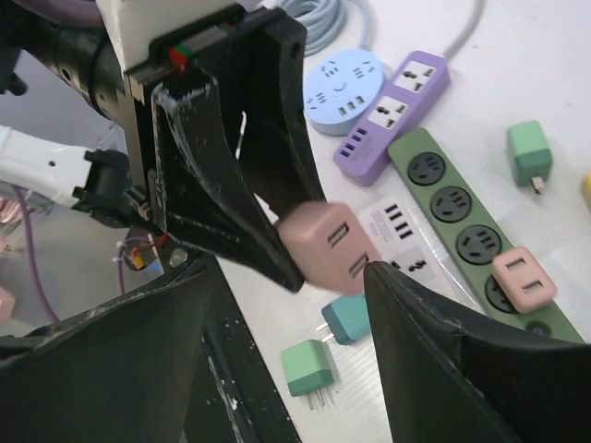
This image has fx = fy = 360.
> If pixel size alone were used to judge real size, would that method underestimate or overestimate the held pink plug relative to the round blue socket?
overestimate
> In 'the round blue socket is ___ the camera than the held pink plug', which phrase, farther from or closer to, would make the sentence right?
farther from
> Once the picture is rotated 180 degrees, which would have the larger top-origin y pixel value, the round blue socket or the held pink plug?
the round blue socket
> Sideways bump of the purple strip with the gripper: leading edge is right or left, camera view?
right
